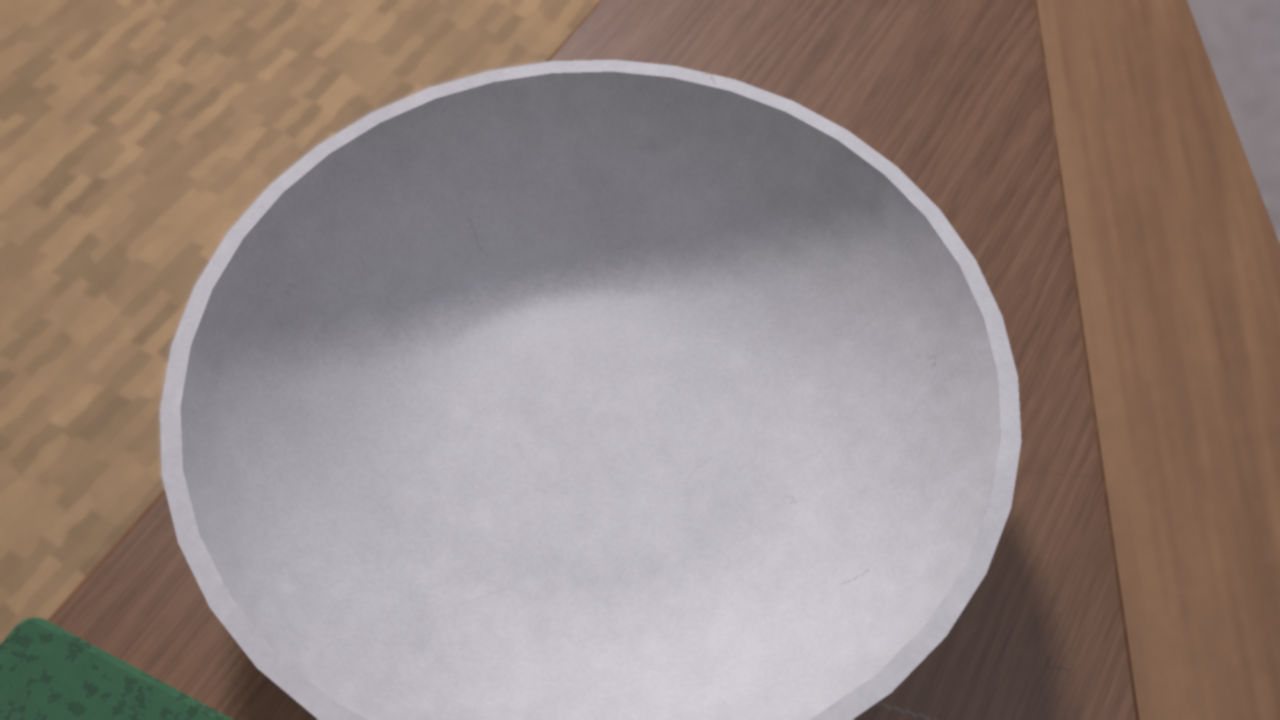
Input: From the camera's point of view, is point <508, 54> or the bowl at pixel <590, 409> farther away?
Output: Point <508, 54>.
Input: From the camera's point of view, is point <1060, 113> or point <279, 317> farther away?
Output: Point <1060, 113>.
Input: Find the depth of point <1032, 436>. (Unit: metres)
Output: 0.221 meters.
Input: what depth is point <479, 564> at
(Unit: metres)
Output: 0.201 meters.
Input: 0.08 meters — is point <229, 301> closer than that to the camera?
Output: No.
Input: Quick one: depth of point <776, 427> (metres)?
Output: 0.216 meters.
